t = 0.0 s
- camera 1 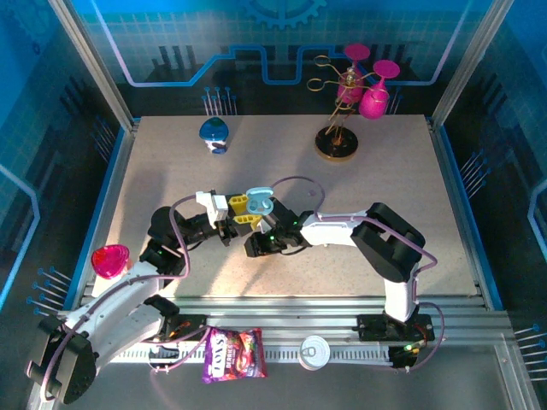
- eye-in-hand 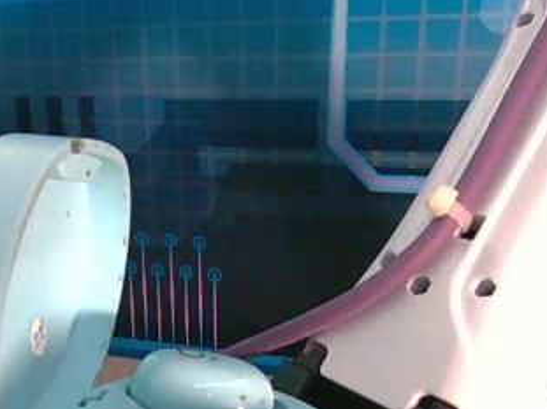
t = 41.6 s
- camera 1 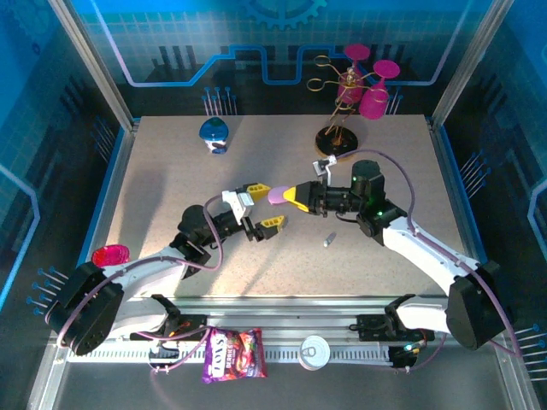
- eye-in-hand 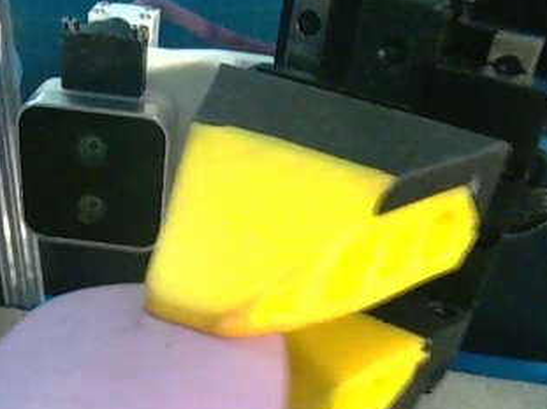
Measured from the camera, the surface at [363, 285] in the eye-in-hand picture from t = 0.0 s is 8.2 inches away.
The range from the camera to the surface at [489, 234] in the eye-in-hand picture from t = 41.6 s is 6.1 inches.
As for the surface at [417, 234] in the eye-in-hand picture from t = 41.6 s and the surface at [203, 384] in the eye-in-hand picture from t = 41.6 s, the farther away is the surface at [417, 234] in the eye-in-hand picture from t = 41.6 s.
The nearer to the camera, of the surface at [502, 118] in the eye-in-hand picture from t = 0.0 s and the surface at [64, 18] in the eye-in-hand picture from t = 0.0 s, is the surface at [502, 118] in the eye-in-hand picture from t = 0.0 s.
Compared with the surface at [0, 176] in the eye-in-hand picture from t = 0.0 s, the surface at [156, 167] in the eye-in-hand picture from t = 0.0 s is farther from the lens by 28.8 inches.
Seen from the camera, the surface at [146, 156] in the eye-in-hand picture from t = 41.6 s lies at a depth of 7.1 inches.
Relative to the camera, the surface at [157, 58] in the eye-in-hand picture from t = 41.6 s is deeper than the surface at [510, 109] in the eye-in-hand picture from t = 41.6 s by 1.5 inches.
